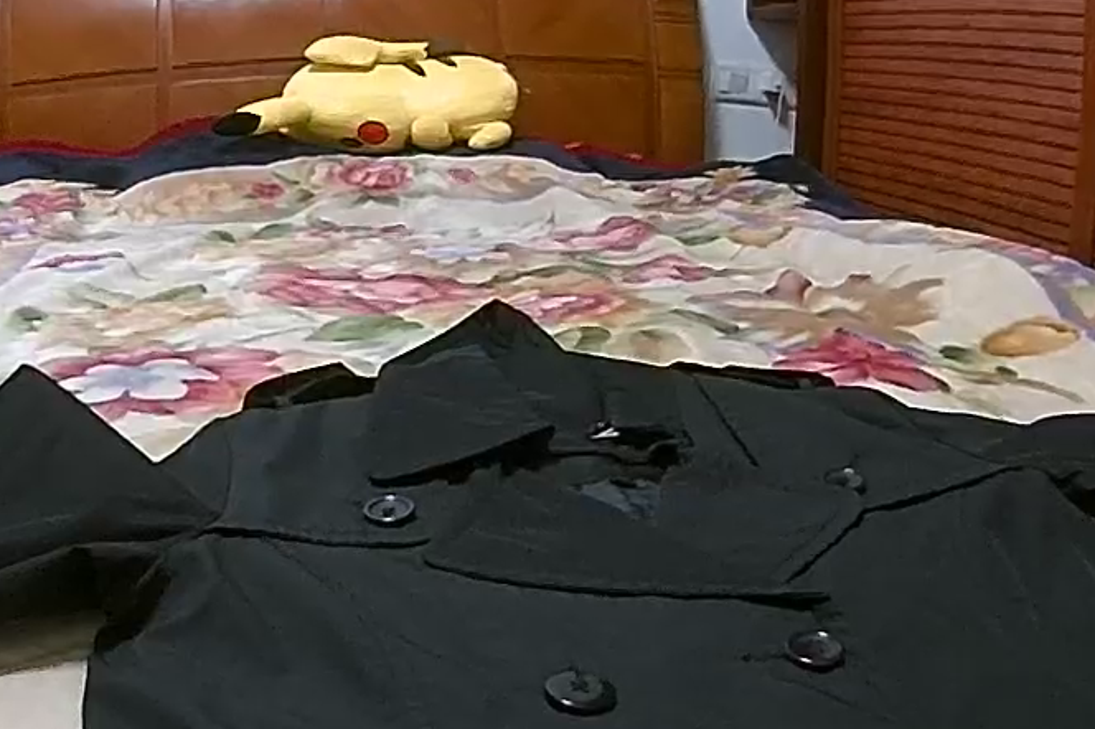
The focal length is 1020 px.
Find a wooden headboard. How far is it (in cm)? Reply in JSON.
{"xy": [325, 22], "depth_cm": 174.7}
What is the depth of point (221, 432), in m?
0.53
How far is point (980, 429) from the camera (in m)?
0.53
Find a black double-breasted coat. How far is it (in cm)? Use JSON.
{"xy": [589, 696], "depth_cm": 33.1}
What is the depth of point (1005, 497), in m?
0.44
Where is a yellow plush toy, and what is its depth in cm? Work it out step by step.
Location: (386, 91)
Edges: (282, 85), (520, 109)
Apparent span = √((520 - 282)² + (109 - 85)²) = 239 px
Actual span ≈ 40.0 cm
Distance from the camera = focal length · actual span / apparent span = 1020 · 40.0 / 239 = 170.7 cm
